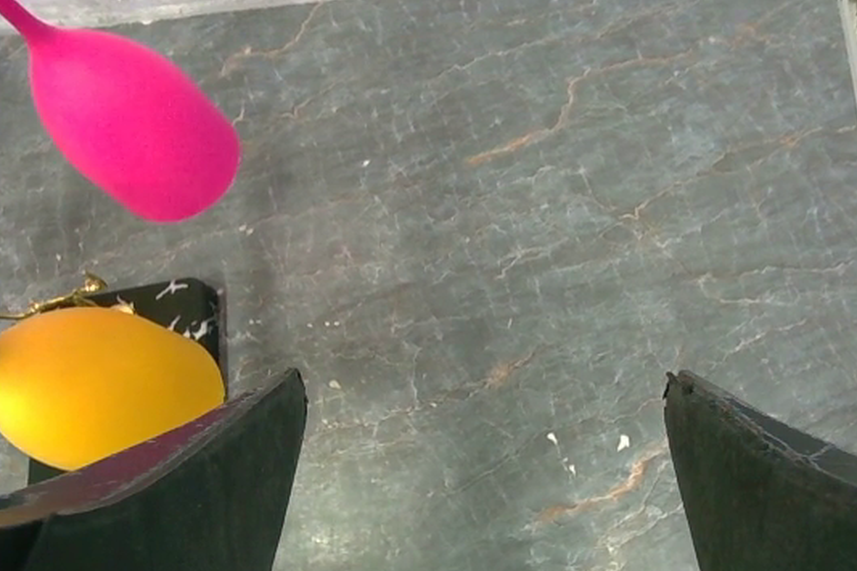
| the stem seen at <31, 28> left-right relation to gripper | left |
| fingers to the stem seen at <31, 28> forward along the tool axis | 190 mm |
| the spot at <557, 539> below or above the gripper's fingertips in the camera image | below |
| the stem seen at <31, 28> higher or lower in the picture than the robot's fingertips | higher |
